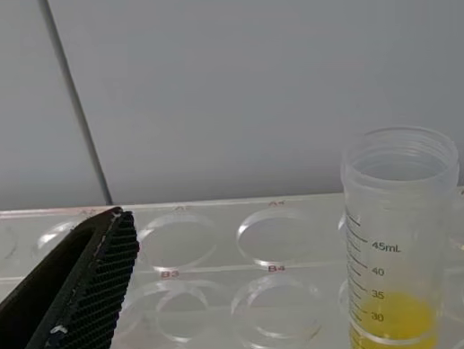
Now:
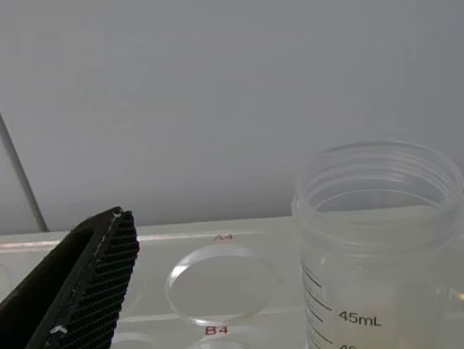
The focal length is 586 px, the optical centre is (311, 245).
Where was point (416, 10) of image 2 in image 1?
[433, 18]
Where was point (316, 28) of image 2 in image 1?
[347, 33]
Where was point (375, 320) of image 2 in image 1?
[396, 248]
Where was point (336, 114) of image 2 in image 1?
[362, 106]
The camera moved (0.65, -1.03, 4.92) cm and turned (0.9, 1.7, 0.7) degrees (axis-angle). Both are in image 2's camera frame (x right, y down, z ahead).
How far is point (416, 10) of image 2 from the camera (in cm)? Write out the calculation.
Match in image 1: (433, 18)
Lens distortion: small
Without the rotation = (433, 18) rotated by (-0.9, -1.7, -0.7) degrees = (412, 28)
Disparity in y = 28 - 10 = 18 px
Pixels from centre = 28 - 245 = -217 px
Depth = (focal length * move down - pixels from centre * move ahead) / disparity = (586 * (-1.03) - (-217) * 4.92) / 18 = (-603.58 - (-1067.64)) / 18 = 464.06 / 18 = 25.8 cm
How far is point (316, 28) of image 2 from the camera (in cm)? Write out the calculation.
Match in image 1: (347, 33)
Lens distortion: small
Without the rotation = (347, 33) rotated by (-0.9, -1.7, -0.7) degrees = (327, 43)
Disparity in y = 43 - 28 = 15 px
Pixels from centre = 43 - 245 = -202 px
Depth = (focal length * move down - pixels from centre * move ahead) / disparity = (586 * (-1.03) - (-202) * 4.92) / 15 = (-603.58 - (-993.84)) / 15 = 390.26 / 15 = 26.0 cm
